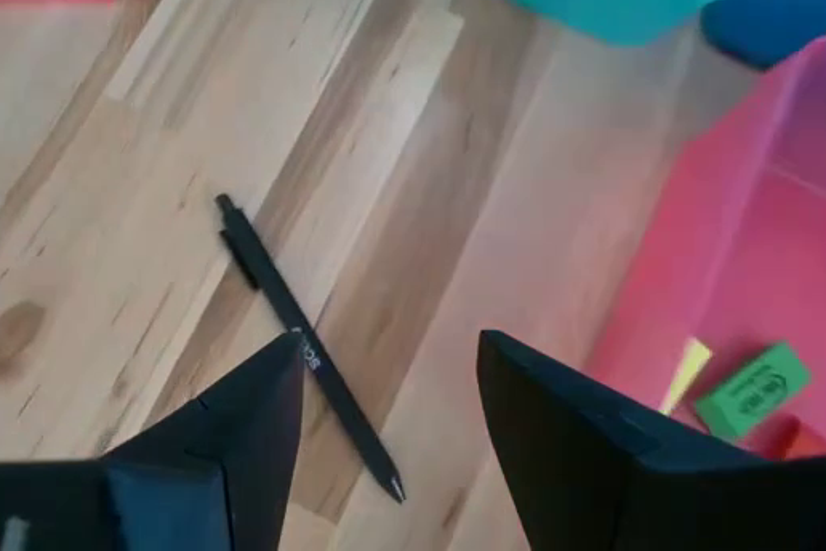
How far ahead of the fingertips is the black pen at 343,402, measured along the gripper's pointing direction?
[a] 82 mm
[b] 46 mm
a
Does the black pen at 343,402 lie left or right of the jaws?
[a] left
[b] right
a
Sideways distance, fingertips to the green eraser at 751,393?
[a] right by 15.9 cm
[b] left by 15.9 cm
a
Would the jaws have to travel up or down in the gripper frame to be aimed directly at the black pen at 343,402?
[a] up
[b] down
b
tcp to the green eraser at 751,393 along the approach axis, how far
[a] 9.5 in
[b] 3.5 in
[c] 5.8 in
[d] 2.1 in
b
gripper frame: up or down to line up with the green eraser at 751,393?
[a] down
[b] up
a
